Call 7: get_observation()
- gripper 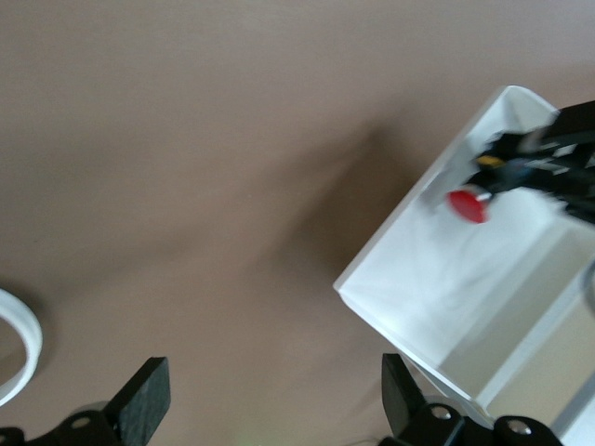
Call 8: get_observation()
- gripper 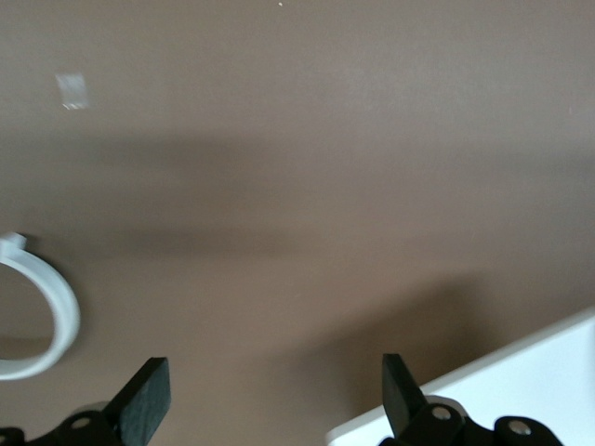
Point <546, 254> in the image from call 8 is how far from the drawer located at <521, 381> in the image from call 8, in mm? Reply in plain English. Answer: I'd say 193 mm.
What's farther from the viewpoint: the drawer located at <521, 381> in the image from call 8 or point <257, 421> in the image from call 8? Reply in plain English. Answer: The farther one is point <257, 421> in the image from call 8.
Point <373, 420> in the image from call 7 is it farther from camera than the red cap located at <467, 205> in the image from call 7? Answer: yep
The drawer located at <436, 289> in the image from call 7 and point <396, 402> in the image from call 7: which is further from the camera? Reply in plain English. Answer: The drawer located at <436, 289> in the image from call 7 lies farther out.
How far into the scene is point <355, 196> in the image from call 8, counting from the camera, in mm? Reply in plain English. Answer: Roughly 400 mm.
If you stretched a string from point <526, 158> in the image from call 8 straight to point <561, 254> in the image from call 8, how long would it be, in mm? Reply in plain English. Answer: ~135 mm
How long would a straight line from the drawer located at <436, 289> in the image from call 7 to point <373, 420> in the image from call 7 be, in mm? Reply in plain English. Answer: That's roughly 439 mm.
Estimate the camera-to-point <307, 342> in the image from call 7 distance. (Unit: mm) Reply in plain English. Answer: Close to 558 mm.
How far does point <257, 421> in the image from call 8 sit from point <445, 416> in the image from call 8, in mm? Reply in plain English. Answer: It's about 453 mm.
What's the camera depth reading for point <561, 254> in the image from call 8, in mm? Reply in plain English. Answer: Roughly 439 mm.
